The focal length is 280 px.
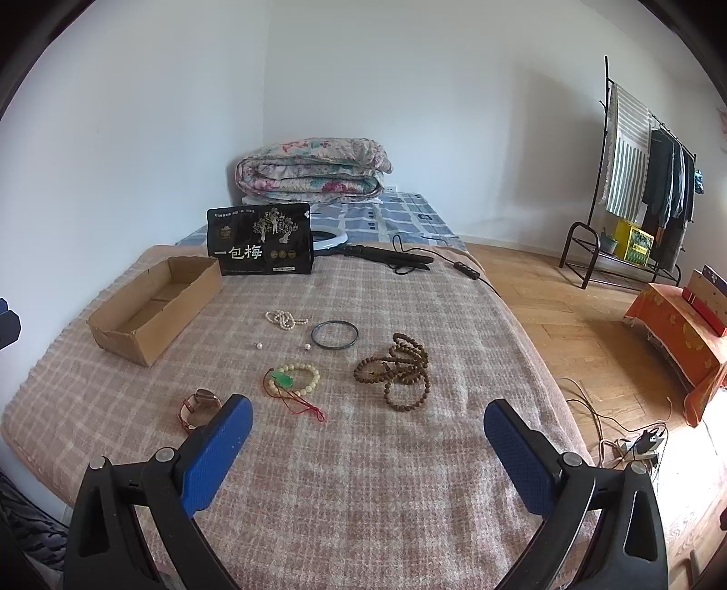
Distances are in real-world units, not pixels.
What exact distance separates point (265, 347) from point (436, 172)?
1644 mm

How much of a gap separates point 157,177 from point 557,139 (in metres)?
2.289

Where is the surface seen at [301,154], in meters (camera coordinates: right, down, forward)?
(-0.293, -0.729, 1.091)

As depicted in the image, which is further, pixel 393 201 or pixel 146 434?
pixel 393 201

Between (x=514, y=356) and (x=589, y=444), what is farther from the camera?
(x=589, y=444)

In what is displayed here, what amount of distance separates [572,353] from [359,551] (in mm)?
1111

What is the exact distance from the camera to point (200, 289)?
43.3 cm

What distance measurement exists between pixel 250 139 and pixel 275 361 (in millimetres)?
1489

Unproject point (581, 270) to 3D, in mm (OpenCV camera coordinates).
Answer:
(1604, -338, 1608)

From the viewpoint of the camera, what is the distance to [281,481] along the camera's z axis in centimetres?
22.7

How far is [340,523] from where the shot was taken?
197 mm

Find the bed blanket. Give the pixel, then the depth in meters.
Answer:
(409, 476), 0.239 meters

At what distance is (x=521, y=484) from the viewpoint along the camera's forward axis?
0.068 metres

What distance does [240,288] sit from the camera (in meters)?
0.521

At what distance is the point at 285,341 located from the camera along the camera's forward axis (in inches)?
15.65

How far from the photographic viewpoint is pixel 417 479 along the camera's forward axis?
236mm

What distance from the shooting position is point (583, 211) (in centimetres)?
159.3

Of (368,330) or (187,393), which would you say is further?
(368,330)
